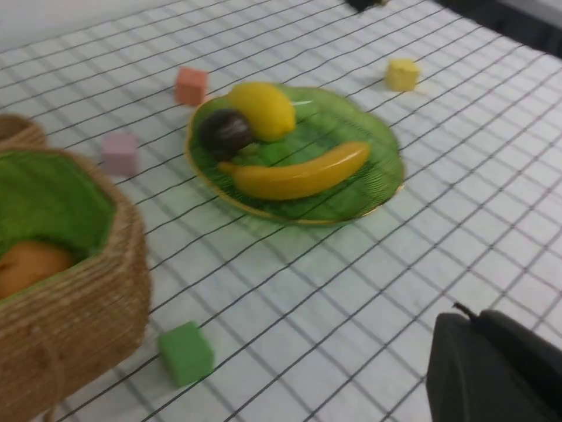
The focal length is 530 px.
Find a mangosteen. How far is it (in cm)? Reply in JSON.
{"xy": [225, 132], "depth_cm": 58.0}
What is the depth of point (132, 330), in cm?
41.6
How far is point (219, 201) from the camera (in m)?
0.576
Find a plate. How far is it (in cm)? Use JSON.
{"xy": [334, 123], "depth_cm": 68.0}
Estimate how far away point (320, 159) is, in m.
0.587
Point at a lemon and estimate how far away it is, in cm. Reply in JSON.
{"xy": [256, 98], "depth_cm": 61.4}
